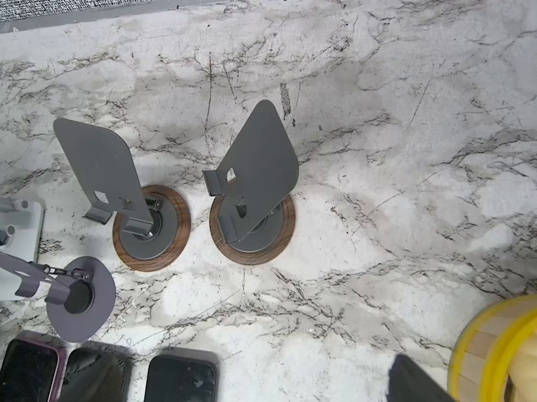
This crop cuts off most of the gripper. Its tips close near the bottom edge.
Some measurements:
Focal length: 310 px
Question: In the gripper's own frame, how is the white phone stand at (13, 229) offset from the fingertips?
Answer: left by 11.0 inches, down by 3.9 inches, forward by 9.6 inches

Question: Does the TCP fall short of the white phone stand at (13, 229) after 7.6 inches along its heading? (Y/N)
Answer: Y

